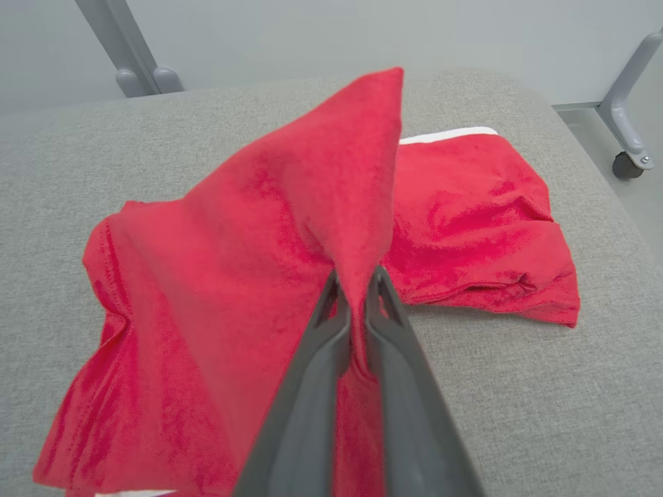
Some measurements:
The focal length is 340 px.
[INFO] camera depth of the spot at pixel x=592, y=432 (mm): 186
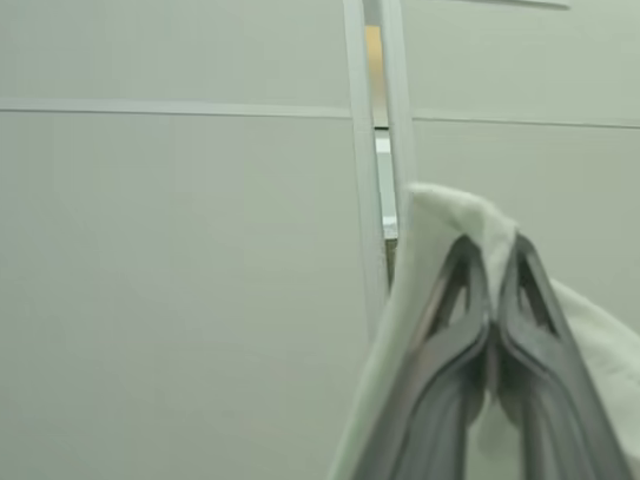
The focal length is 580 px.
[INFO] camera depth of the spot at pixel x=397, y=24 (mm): 896
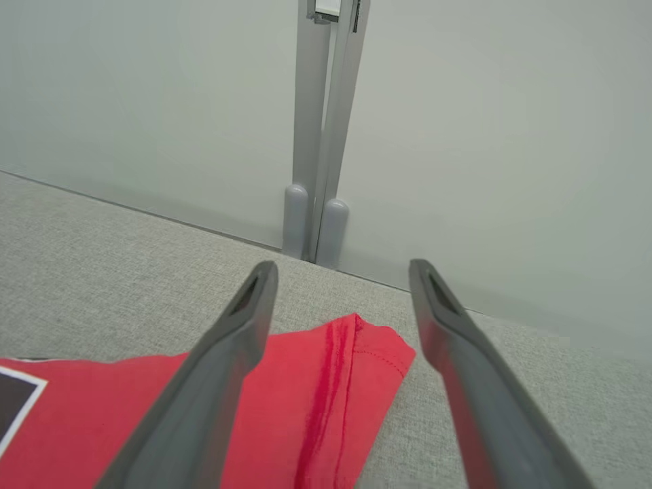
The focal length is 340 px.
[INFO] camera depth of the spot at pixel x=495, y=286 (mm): 549
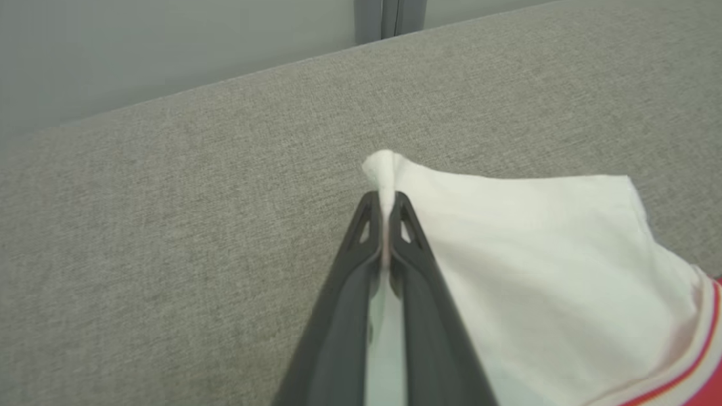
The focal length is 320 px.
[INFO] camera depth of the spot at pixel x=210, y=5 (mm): 385
